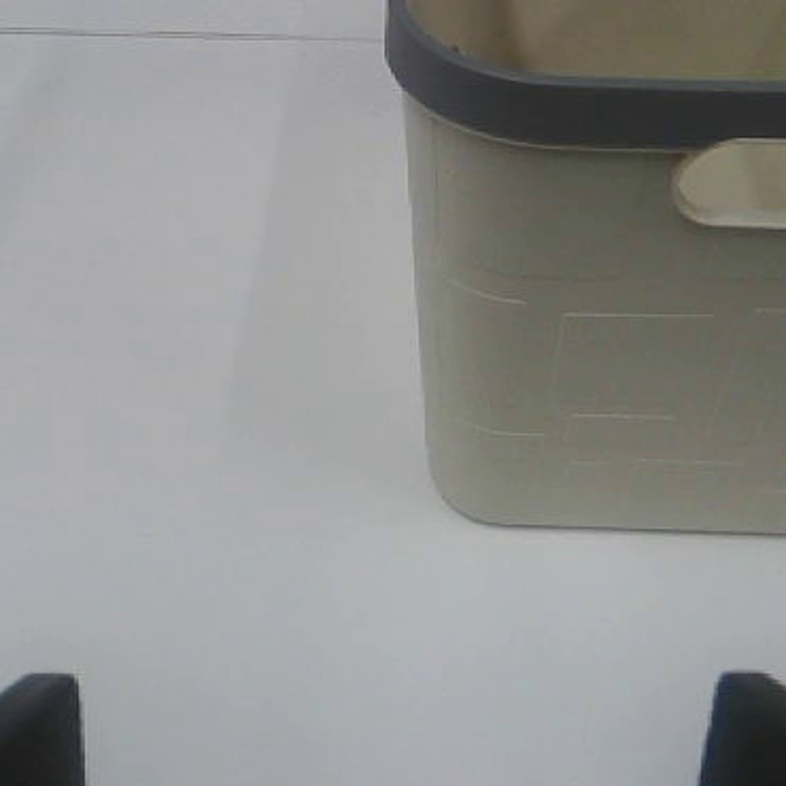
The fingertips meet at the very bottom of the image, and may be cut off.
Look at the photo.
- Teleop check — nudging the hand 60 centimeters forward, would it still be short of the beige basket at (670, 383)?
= Nope.
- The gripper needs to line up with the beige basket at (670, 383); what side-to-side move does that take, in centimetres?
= 9.8 right
